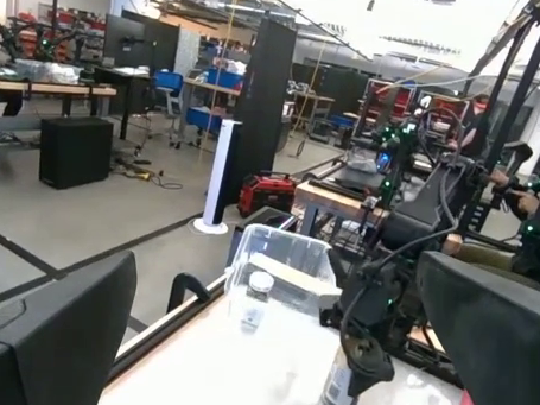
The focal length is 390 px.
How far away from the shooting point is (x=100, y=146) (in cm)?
359.2

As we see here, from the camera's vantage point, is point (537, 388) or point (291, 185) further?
point (291, 185)

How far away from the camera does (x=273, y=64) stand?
318.5 cm

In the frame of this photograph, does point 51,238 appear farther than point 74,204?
No

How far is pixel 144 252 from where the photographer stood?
8.795 feet

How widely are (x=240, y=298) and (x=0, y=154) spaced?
4040 millimetres

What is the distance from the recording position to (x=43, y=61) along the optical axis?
11.104ft

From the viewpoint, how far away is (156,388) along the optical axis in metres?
0.58

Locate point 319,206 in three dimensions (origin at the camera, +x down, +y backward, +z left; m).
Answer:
(0.017, -1.916, -0.241)

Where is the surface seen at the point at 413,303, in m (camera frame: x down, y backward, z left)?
(0.199, -0.774, -0.282)

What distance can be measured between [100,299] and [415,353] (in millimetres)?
860

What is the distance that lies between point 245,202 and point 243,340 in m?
2.68

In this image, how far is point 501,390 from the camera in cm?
8.0

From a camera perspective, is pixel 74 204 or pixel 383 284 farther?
pixel 74 204

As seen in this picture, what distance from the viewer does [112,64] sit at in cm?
425.6

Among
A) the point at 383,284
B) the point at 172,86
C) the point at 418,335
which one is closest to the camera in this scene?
the point at 383,284

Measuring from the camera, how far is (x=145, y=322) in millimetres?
1992

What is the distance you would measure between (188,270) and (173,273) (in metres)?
0.12

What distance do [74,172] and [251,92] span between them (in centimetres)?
179.8

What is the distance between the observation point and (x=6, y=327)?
0.06m

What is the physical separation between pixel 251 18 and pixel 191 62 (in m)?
1.01

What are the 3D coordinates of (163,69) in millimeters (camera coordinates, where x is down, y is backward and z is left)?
(-1865, -5299, 1504)

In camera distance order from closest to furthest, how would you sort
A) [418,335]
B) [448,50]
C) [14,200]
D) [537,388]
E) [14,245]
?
[537,388], [418,335], [14,245], [14,200], [448,50]
